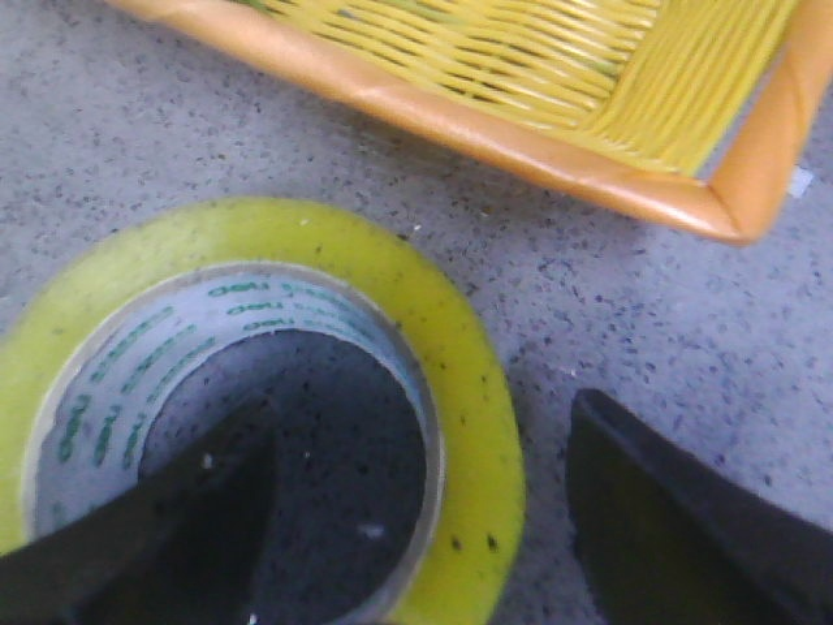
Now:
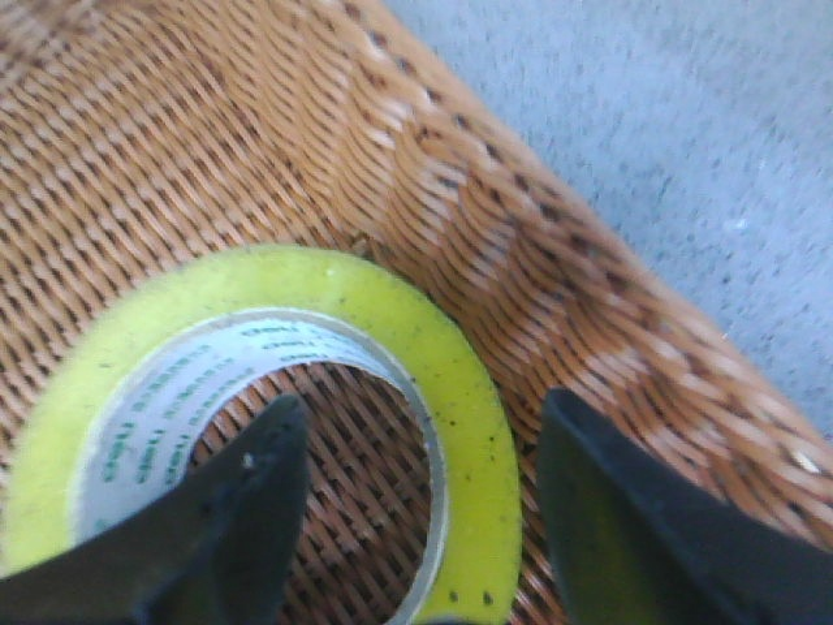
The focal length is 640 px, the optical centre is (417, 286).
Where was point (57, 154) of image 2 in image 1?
out of view
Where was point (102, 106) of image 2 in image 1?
out of view
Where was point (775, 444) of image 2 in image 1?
out of view
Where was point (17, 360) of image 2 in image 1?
out of view
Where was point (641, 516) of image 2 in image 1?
on the gripper
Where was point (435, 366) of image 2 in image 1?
moved
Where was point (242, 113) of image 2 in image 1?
out of view
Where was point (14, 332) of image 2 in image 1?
out of view
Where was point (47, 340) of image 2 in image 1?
out of view
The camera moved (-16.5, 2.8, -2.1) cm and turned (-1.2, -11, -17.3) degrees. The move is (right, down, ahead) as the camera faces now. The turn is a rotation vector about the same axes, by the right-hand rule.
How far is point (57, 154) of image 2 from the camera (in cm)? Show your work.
In image 1: out of view, so can't triangulate
Depth by eye ≈ 22.5 cm
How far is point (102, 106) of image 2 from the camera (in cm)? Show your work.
In image 1: out of view, so can't triangulate
Depth by eye ≈ 23.0 cm
